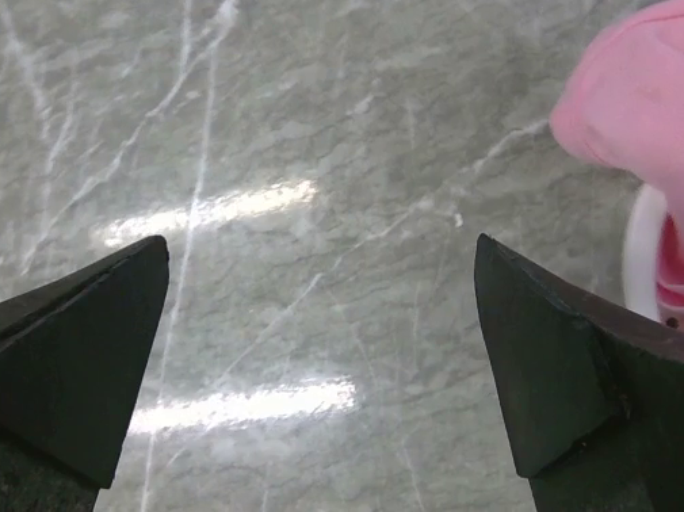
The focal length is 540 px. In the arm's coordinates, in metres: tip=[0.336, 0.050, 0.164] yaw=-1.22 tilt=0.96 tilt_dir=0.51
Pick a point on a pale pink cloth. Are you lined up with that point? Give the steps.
Pale pink cloth: at (658, 104)
Spot straight below the gripper: (392, 236)
Gap right in the image: about 0.104 m
Gap up in the image: about 0.047 m
Image right, in the arm's axes = (cos(yaw), sin(yaw)) = (cos(-1.22), sin(-1.22)) = (0.344, -0.939)
Image up, in the arm's axes = (-sin(yaw), cos(yaw)) = (0.939, 0.344)
Move = gap right * image right + gap up * image up = 0.104 * (0.344, -0.939) + 0.047 * (0.939, 0.344) = (0.080, -0.081) m
Target = tip + move = (0.336, 0.050) + (0.080, -0.081) = (0.416, -0.031) m
Length of the move = sqrt(0.080^2 + (-0.081)^2) = 0.114 m
Lined up (within 0.02 m)? 0.114 >= 0.02, so no
